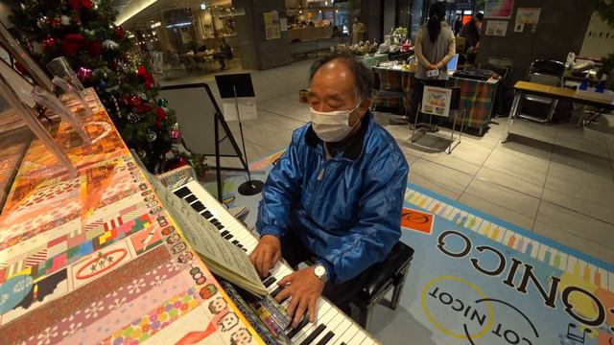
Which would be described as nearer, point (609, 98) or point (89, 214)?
point (89, 214)

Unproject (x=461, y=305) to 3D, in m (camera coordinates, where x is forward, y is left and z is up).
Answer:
(1.93, -1.06, -0.91)

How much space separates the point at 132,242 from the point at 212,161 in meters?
3.43

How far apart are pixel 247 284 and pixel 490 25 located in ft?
21.1

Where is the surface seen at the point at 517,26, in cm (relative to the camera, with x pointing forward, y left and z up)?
(496, -370, 257)

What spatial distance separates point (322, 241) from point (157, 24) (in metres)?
12.2

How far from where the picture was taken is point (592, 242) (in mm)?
2420

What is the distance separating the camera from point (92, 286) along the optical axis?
65 centimetres

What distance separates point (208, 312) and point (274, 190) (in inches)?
37.9

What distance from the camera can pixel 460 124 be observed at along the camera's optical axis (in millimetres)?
4660

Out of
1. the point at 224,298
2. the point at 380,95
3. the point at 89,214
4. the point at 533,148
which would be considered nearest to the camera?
the point at 224,298

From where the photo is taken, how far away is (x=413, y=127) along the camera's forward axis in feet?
15.3

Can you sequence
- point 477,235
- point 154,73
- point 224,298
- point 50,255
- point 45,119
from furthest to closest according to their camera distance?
point 154,73
point 477,235
point 45,119
point 50,255
point 224,298

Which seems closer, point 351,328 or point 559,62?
point 351,328

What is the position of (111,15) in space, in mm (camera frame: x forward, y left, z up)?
(2508, 1734, 1393)

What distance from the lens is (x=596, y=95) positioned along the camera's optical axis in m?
3.55

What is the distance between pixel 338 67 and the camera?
3.93 feet

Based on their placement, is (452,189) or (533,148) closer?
(452,189)

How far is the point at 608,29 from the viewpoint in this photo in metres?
4.70

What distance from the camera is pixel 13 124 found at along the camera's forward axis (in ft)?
5.01

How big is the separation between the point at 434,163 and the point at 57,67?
3857 mm

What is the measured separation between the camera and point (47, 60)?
225cm

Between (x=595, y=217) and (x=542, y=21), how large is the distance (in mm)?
3742
